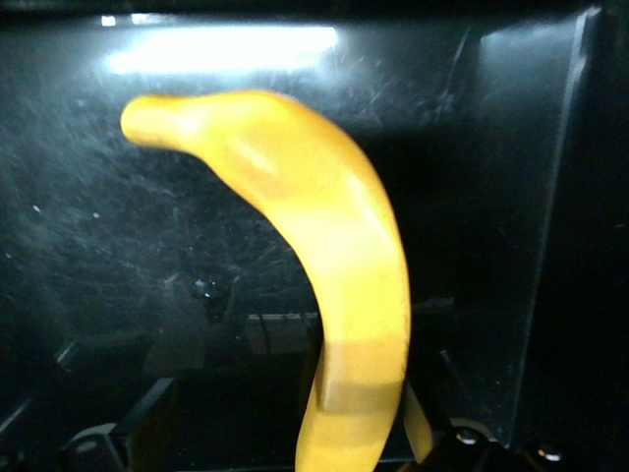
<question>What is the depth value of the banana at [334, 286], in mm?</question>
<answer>approx. 125 mm</answer>
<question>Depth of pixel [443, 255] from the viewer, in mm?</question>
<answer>approx. 162 mm</answer>
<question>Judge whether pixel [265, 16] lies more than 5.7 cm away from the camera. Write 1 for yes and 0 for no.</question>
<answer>1</answer>
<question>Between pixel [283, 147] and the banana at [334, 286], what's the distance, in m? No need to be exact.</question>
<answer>approx. 0.05 m</answer>
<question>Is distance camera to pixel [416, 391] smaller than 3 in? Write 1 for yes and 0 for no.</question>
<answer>0</answer>
